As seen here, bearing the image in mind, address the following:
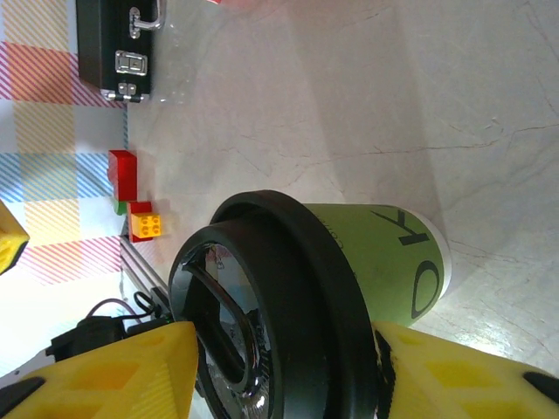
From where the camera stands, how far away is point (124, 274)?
733 mm

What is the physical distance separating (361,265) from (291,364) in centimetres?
5.3

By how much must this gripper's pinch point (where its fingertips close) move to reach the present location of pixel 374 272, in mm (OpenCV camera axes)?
(35, -12, 33)

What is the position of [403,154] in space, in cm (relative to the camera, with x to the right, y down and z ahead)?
(7.3, -3.2, 19.5)

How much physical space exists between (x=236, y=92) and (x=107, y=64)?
0.235m

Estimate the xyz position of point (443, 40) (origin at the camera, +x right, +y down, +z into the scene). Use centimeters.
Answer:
(8.5, -8.6, 17.1)

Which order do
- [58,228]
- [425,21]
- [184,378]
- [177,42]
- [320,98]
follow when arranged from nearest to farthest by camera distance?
[184,378] < [425,21] < [320,98] < [177,42] < [58,228]

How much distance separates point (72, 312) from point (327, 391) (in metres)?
0.782

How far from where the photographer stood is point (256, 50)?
29.2 centimetres

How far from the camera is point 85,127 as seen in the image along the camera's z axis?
63.5 cm

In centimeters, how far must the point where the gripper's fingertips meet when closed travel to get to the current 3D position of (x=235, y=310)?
2.2

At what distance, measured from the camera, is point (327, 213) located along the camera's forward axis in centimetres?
13.8

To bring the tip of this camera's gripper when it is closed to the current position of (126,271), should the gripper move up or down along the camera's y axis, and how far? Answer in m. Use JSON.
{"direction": "down", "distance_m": 0.091}

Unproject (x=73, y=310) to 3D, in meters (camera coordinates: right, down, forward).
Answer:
(-0.421, 0.208, 0.710)

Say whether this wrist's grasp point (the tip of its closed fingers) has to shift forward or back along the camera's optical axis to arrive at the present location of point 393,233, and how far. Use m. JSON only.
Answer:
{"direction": "forward", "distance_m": 0.054}

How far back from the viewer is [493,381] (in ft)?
0.201

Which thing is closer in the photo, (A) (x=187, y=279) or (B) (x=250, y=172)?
(A) (x=187, y=279)

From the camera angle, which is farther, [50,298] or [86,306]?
[86,306]

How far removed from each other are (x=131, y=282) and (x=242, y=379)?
2.122ft

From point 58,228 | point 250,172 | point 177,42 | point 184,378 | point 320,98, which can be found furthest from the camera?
point 58,228

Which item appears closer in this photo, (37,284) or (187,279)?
(187,279)

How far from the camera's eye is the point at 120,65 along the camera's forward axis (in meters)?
0.446

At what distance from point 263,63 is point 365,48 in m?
0.105

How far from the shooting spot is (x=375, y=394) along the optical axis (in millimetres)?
83

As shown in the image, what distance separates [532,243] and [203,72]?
0.334 m

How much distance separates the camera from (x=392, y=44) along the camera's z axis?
19.3 centimetres

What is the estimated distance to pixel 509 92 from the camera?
0.496ft
